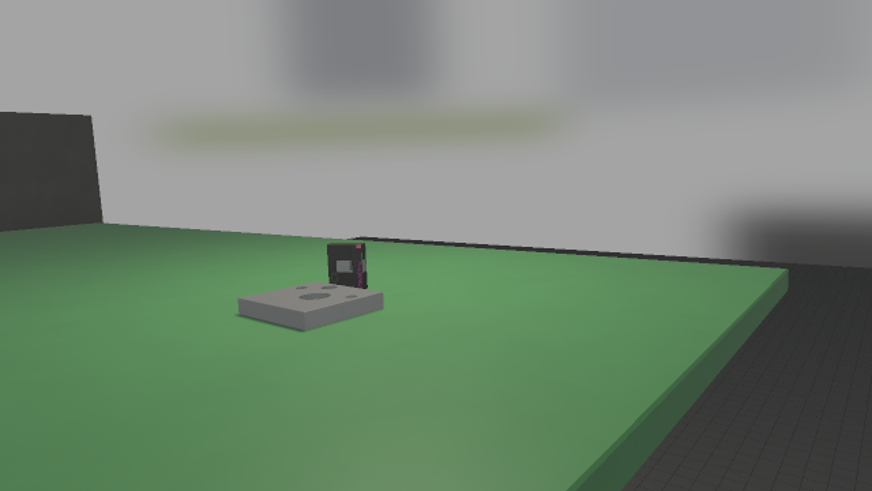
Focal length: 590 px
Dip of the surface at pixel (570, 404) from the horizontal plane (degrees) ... 0
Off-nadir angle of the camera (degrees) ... 82
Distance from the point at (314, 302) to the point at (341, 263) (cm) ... 13.7
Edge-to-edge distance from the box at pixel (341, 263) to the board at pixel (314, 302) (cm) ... 3.2
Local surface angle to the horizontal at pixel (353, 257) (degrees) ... 90
